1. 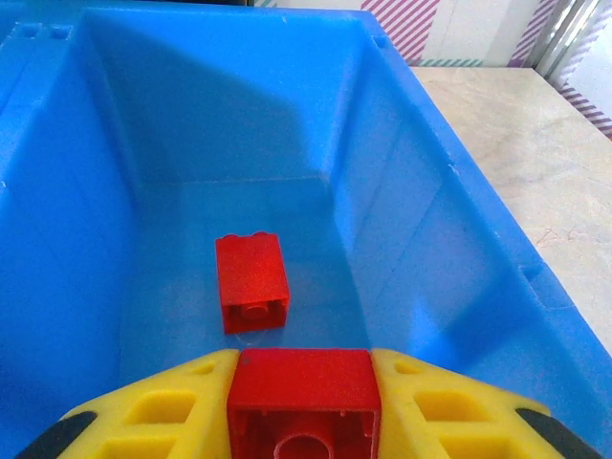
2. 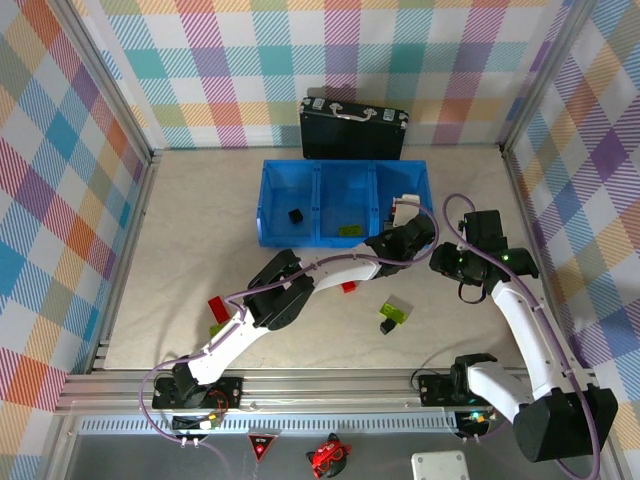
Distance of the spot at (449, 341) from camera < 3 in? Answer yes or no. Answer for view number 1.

No

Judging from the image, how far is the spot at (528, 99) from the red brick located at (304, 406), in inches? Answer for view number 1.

16.9 in

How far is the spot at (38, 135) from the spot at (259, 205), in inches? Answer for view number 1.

5.6 in

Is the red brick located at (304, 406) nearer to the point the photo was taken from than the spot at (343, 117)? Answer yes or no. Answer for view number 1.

Yes

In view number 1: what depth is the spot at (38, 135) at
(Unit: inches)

4.7 in

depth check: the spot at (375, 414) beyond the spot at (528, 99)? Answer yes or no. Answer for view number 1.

No

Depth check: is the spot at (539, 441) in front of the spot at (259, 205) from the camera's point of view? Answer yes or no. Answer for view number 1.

Yes

